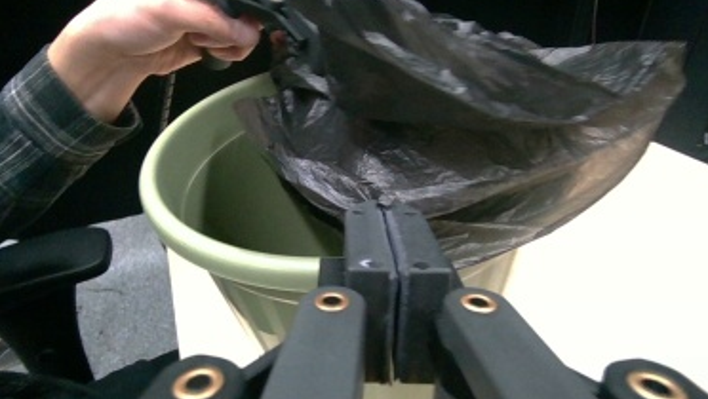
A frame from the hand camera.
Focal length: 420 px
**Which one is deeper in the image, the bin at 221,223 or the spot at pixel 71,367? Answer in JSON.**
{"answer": "spot at pixel 71,367"}

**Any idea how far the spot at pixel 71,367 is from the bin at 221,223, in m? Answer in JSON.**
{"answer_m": 0.451}

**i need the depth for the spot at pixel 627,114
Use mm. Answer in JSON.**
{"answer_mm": 173}

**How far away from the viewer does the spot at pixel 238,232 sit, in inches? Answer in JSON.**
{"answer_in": 11.0}

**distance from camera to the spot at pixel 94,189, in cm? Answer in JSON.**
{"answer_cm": 129.2}

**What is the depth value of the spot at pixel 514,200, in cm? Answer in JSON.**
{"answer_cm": 16.9}

